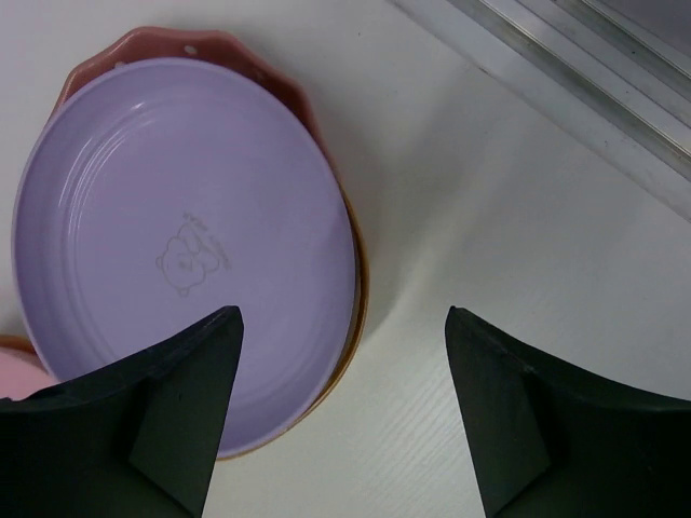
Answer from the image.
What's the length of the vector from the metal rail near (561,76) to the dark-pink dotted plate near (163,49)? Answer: 0.207 meters
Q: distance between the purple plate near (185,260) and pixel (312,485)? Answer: 0.170 meters
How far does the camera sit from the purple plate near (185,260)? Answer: 0.241 meters
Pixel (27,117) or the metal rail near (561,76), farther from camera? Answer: Pixel (27,117)
